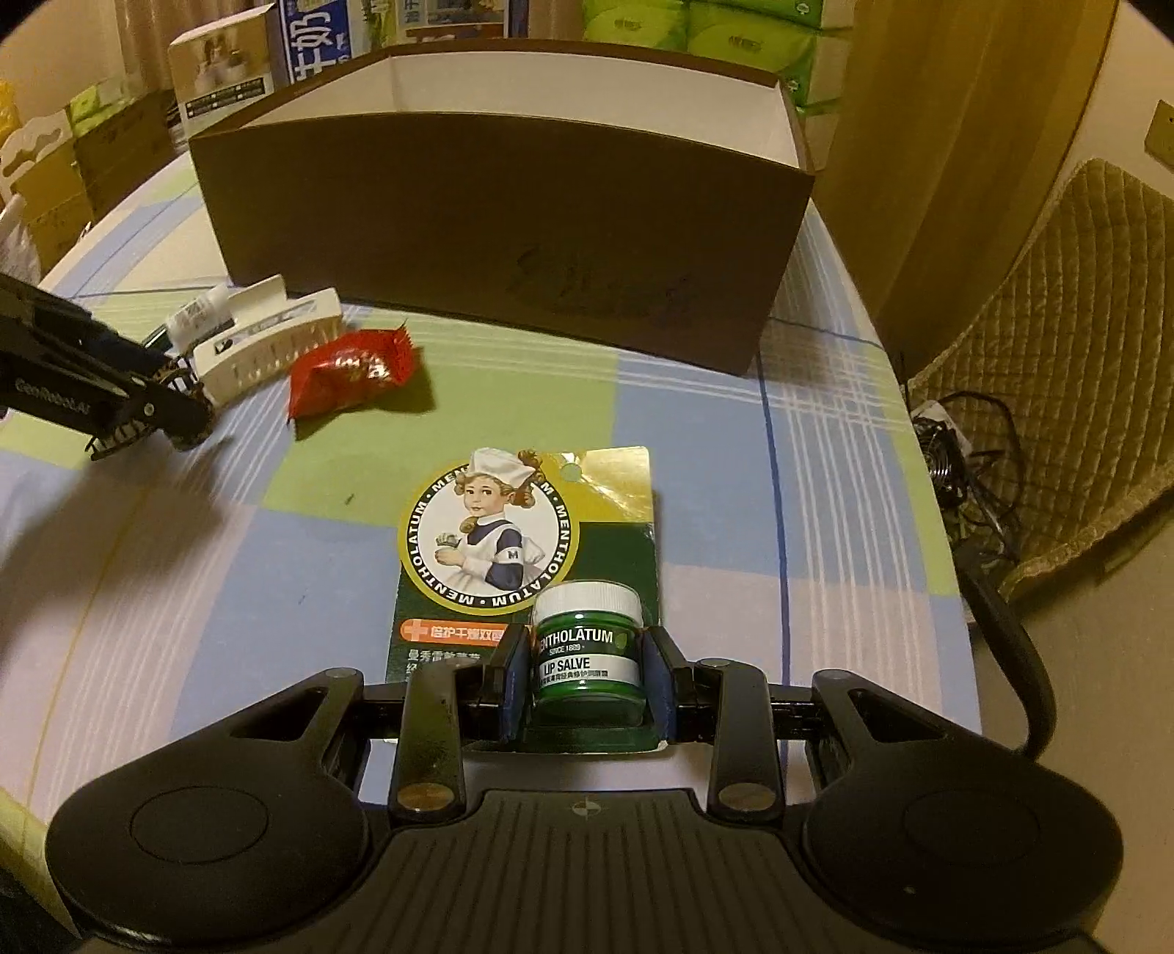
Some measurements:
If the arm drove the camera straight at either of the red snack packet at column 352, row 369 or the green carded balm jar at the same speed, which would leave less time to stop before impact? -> the green carded balm jar
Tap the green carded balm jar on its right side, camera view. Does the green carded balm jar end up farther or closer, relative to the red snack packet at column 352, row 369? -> closer
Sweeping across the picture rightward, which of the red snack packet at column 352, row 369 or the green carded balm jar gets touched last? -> the green carded balm jar
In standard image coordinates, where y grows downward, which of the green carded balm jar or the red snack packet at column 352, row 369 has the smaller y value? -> the red snack packet
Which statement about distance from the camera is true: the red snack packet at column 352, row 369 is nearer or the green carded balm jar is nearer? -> the green carded balm jar is nearer
